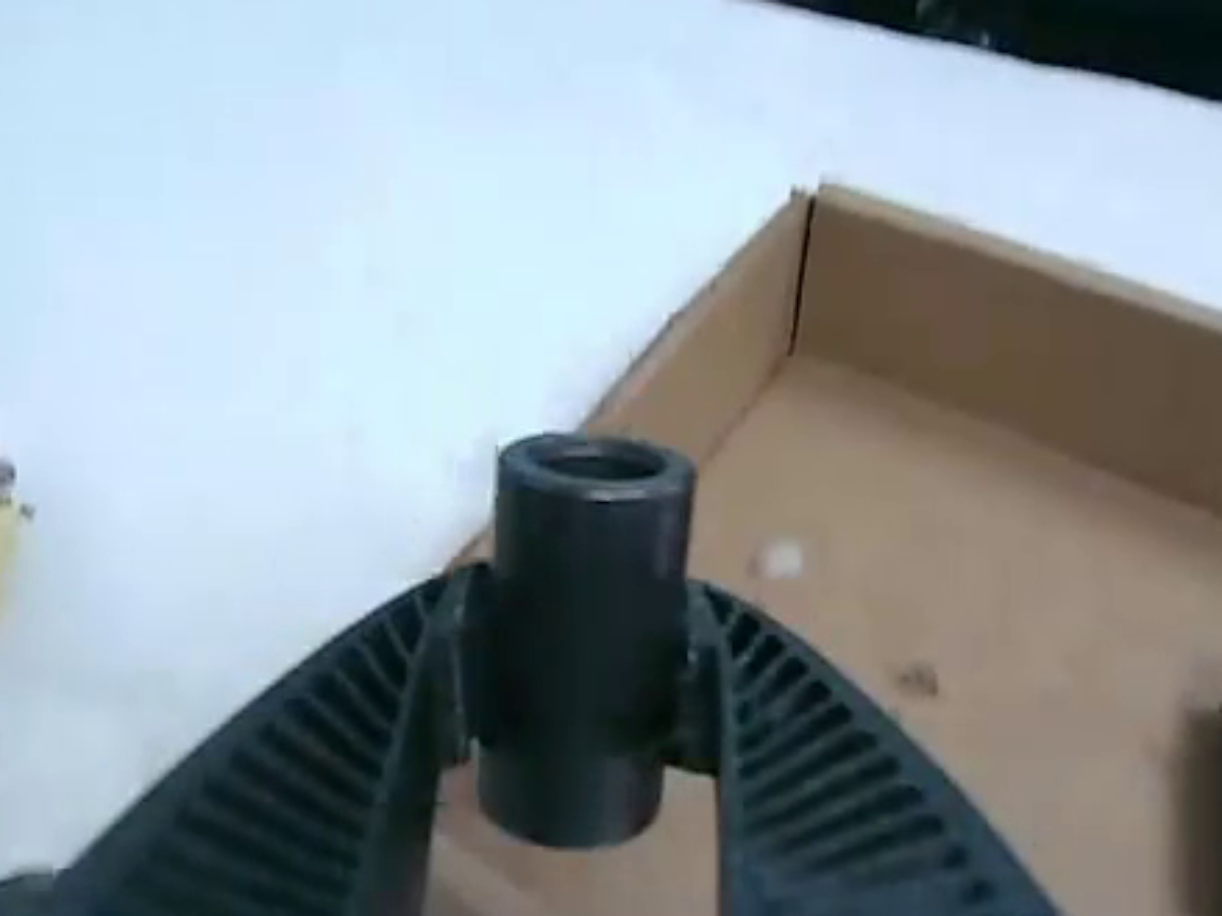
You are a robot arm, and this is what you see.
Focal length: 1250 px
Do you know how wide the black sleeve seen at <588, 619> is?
roughly 1.9 centimeters

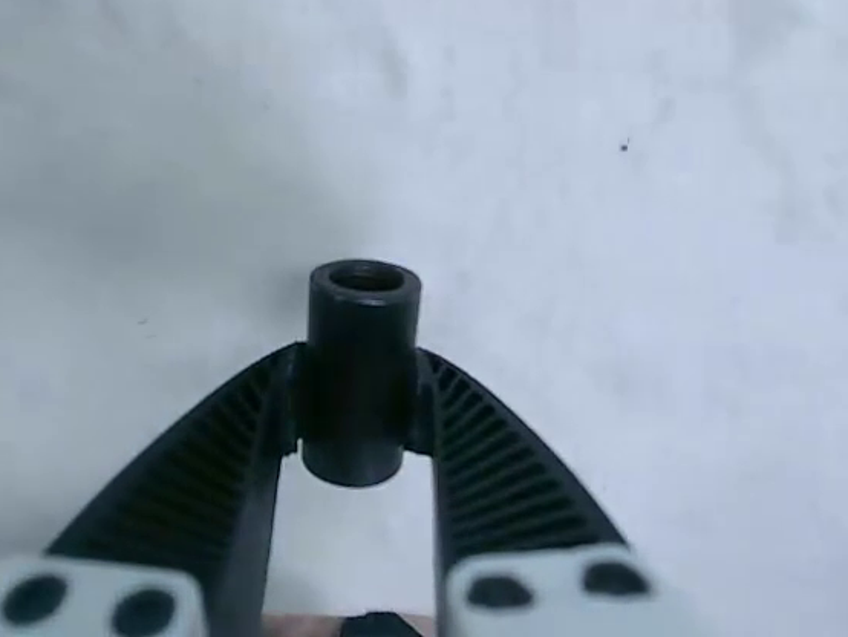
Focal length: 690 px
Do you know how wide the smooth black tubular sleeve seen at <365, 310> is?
roughly 1.8 centimeters

